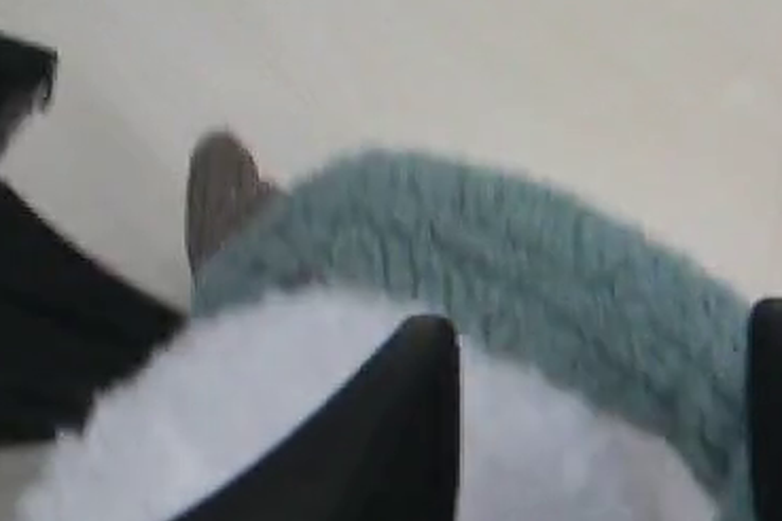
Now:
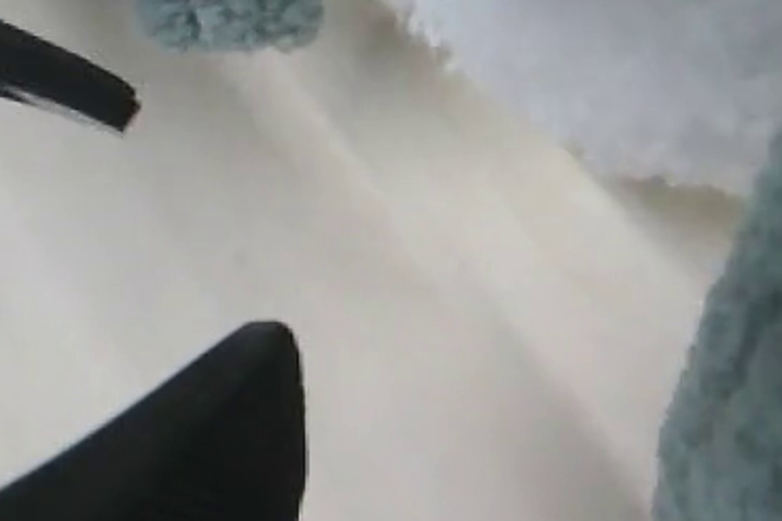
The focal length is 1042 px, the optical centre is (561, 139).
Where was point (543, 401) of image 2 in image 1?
out of view
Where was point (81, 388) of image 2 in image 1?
out of view
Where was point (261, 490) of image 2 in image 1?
on the gripper
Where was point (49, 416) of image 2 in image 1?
out of view
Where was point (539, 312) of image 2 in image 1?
out of view
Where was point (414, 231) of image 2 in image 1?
out of view
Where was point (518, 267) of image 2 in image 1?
out of view
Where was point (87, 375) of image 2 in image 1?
out of view
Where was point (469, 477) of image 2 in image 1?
out of view
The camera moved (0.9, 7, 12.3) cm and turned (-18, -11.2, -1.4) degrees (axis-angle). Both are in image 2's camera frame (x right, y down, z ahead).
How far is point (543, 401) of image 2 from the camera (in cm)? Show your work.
Same point in image 1: out of view, so can't triangulate
Estimated depth ≈ 21.1 cm
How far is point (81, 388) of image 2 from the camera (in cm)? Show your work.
Same point in image 1: out of view, so can't triangulate
Estimated depth ≈ 24.6 cm
